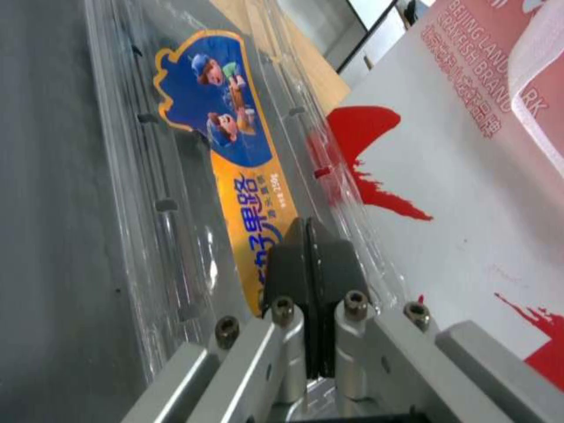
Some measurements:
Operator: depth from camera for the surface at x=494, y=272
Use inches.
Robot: The camera is 7.6 inches from the surface at x=494, y=272.
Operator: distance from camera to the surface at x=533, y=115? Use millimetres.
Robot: That's 181 millimetres.
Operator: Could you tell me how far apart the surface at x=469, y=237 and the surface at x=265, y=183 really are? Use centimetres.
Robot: Estimated: 15.4 centimetres.
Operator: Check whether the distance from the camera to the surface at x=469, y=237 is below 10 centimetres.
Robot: No
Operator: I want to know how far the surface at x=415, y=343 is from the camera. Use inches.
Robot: I'd estimate 3.0 inches.
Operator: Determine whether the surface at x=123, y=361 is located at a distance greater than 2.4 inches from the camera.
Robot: Yes
